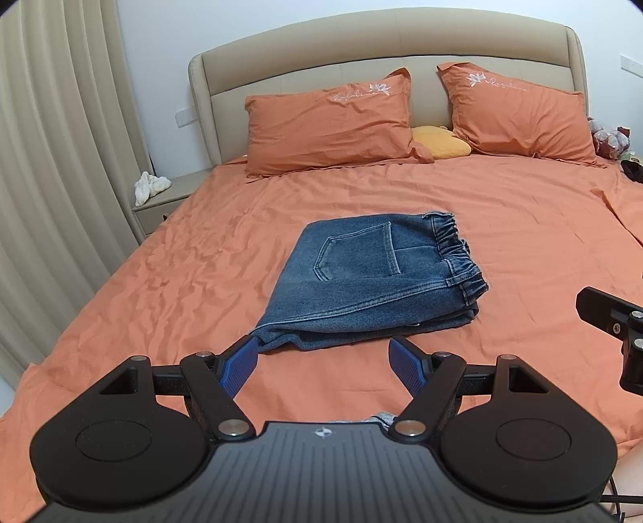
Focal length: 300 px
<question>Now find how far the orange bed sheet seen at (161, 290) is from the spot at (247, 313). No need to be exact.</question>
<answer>24 cm</answer>
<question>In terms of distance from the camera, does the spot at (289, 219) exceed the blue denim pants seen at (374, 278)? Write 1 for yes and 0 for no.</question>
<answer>1</answer>
